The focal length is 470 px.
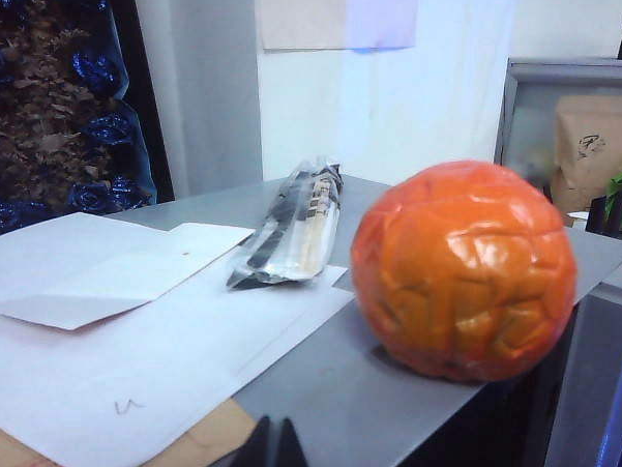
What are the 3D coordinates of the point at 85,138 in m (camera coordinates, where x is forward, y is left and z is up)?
(0.485, 0.228, 0.096)

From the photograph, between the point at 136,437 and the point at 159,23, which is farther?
the point at 159,23

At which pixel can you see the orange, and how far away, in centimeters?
(463,269), 13.5 centimeters

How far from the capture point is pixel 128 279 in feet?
0.79

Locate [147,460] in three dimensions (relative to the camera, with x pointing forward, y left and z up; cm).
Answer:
(13.3, 4.6, -6.4)

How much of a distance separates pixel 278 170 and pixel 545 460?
0.42 metres

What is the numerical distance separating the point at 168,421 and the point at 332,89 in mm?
534

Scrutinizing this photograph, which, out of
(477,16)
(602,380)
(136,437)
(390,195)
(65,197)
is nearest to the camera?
(136,437)

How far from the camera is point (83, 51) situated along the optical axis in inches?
19.66

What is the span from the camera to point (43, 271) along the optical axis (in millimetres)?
247

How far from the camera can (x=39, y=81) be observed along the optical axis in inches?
18.50

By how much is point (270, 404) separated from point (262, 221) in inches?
7.26

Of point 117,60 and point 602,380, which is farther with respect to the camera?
point 117,60

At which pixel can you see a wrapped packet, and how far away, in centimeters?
[291,225], 29.7 centimeters

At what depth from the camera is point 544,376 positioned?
24.1 cm

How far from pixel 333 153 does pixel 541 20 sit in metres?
0.91

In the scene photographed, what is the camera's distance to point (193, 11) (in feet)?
1.98

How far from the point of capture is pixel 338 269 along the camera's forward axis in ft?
0.83

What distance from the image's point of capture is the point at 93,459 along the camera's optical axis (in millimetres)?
133
